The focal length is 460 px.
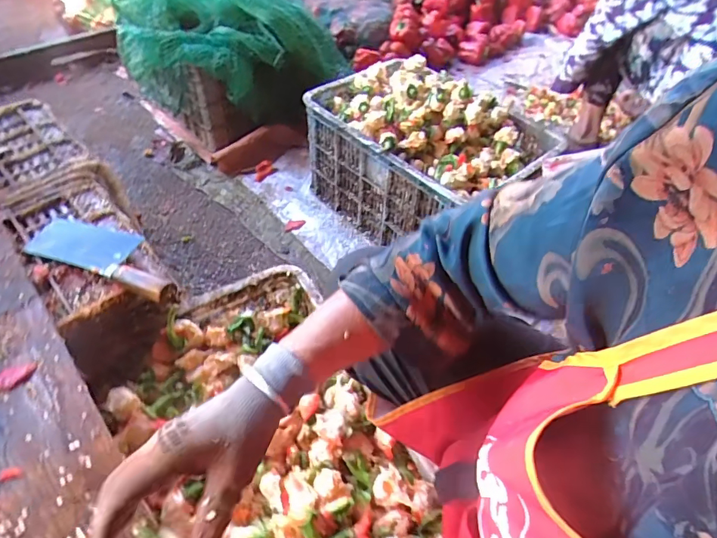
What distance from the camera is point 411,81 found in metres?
1.021

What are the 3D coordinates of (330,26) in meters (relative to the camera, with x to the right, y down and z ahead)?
(-0.104, -0.886, 1.676)

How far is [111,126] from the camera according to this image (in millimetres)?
1428

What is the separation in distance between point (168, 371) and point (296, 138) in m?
0.984

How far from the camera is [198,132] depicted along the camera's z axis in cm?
143.3

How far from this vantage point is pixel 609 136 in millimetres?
1437

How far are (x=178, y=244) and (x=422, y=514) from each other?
88.4 cm

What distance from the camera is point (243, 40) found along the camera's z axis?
1.183 m

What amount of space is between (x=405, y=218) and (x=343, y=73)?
64.4cm

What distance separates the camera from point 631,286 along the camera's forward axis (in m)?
0.250

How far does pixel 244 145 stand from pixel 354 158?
0.395 meters

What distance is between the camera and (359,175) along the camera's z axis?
110.4 centimetres

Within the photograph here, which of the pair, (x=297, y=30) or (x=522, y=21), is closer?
(x=297, y=30)

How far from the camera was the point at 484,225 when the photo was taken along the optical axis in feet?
1.153

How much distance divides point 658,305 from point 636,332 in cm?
2.0

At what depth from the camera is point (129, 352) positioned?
2.071 ft

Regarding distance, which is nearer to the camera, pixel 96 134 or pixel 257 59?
pixel 257 59

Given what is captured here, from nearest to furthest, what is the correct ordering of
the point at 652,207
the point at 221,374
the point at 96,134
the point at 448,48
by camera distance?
the point at 652,207 < the point at 221,374 < the point at 96,134 < the point at 448,48

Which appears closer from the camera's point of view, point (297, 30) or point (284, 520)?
point (284, 520)

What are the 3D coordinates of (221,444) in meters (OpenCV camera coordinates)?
(-0.097, 0.124, 0.325)

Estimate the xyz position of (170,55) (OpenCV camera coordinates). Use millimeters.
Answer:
(-487, -554, 1188)

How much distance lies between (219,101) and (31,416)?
1.051 m

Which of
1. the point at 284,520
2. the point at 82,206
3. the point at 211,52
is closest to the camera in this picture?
the point at 284,520
